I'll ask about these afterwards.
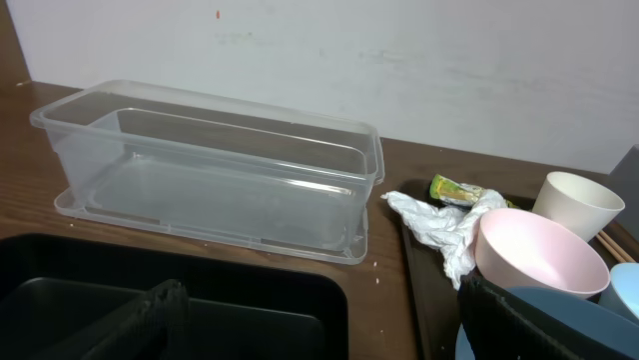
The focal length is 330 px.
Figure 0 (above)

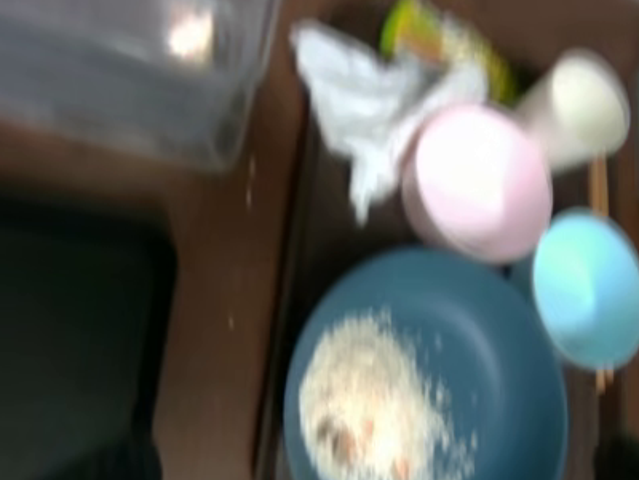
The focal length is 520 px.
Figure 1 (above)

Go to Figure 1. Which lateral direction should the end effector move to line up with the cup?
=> right
